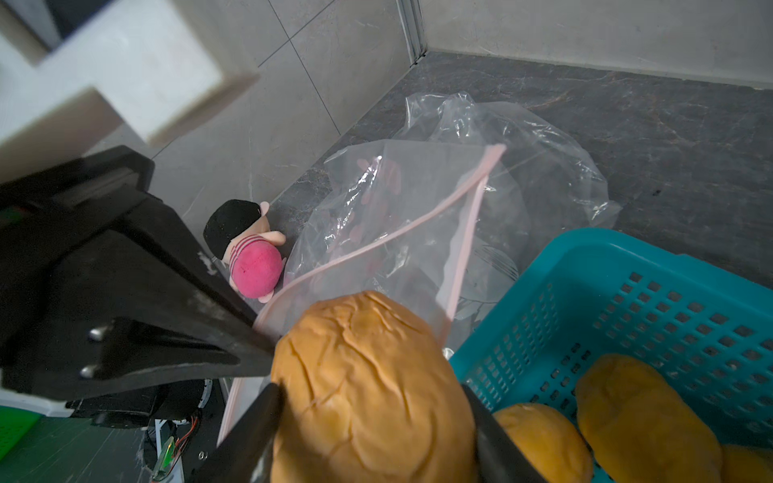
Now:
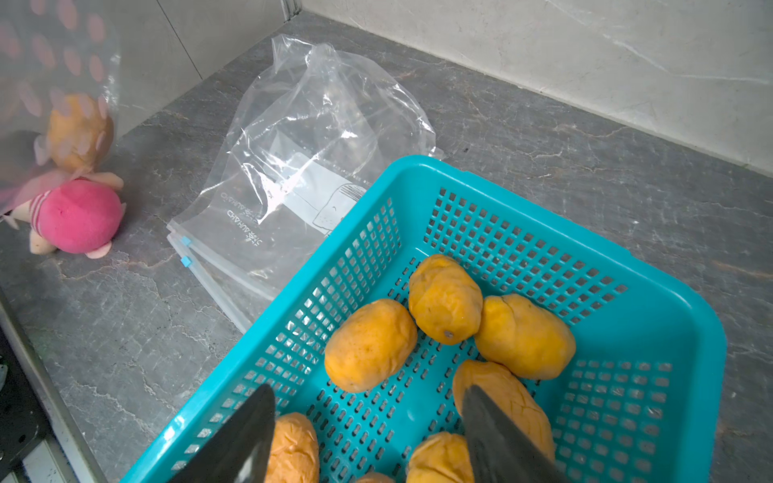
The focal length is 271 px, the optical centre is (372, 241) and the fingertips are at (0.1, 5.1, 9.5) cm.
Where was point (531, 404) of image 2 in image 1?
out of view
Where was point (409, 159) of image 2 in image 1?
[583, 233]
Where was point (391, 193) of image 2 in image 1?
[553, 275]
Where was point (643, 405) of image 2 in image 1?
out of view
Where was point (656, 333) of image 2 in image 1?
out of view
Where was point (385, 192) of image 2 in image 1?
[547, 277]
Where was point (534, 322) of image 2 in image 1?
out of view
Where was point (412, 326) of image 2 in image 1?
[587, 457]
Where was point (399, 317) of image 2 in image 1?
[566, 442]
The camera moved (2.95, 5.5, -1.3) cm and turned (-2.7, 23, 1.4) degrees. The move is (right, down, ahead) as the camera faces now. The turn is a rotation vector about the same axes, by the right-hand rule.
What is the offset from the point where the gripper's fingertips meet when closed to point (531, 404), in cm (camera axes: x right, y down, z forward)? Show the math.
In image 1: out of view, so can't triangulate
Depth ≈ 20.8 cm
Right of the camera ≈ 12.3 cm
Down from the camera ≈ 11.7 cm
From the fingertips = (right, down, depth) - fingertips = (12.3, 11.7, 20.8) - (0.1, 5.1, 9.5) = (12.2, 6.6, 11.3) cm
Is that point where the fingertips would close? no
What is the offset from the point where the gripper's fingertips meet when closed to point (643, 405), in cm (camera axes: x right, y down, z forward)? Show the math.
In image 1: out of view, so can't triangulate
Depth ≈ 18.3 cm
Right of the camera ≈ 18.4 cm
Down from the camera ≈ 10.3 cm
From the fingertips = (right, down, depth) - fingertips = (18.4, 10.3, 18.3) - (0.1, 5.1, 9.5) = (18.3, 5.2, 8.8) cm
Is that point where the fingertips would close? no
